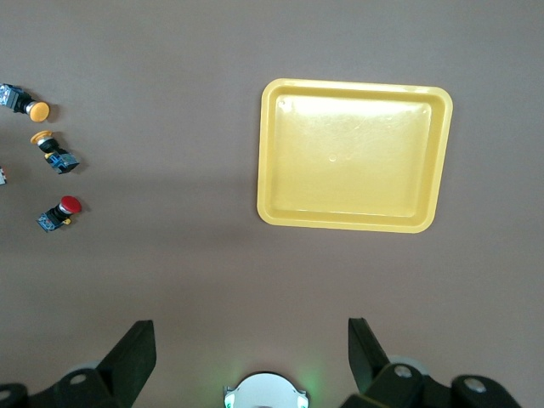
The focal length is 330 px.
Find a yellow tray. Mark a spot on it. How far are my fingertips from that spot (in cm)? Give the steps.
Where the fingertips would meet: pixel (252, 325), depth ≈ 16.4 cm
Yellow tray: pixel (352, 152), depth ≈ 61.2 cm
Ahead = object depth − fingertip depth = 61.2 − 16.4 = 44.8 cm
Right of the fingertips ≈ 15.7 cm
Down from the fingertips ≈ -15.8 cm
Distance = √(ahead² + right² + down²) = √(44.8² + 15.7² + (-15.8)²) = 50.0 cm
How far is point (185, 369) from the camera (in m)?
0.734
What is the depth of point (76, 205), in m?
0.636
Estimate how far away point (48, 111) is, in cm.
60.2
